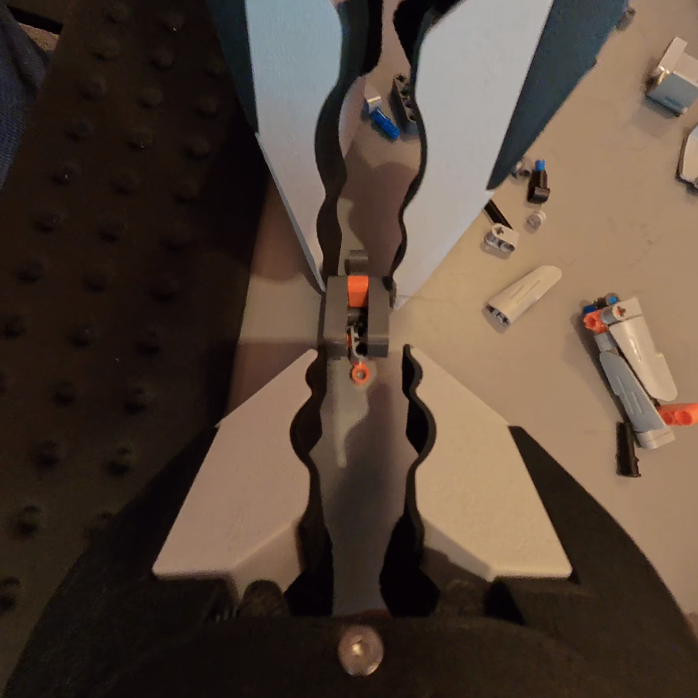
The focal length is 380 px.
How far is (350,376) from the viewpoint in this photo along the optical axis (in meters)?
0.165

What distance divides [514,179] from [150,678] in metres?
0.237

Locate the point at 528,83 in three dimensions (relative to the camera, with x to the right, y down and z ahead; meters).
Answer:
(0.041, -0.060, 0.092)

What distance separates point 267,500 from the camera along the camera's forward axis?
7.2 cm

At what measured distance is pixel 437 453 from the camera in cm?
8.3

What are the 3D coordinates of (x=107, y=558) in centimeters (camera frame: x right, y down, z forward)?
(-4.0, 3.5, 6.2)

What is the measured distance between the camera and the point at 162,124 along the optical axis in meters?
0.177

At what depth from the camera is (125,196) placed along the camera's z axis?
16.5cm

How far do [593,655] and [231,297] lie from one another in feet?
0.509

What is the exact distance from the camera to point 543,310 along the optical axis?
0.185 metres

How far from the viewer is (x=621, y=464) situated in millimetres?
160

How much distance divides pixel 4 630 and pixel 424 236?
17.9 centimetres

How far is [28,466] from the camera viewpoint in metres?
0.129

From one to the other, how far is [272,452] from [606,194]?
0.227 m

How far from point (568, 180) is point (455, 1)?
14.4 centimetres

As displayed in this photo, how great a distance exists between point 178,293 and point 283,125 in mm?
73

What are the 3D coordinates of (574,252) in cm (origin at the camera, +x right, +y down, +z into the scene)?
(11.6, -4.8, 19.7)

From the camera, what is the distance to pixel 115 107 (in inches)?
7.00
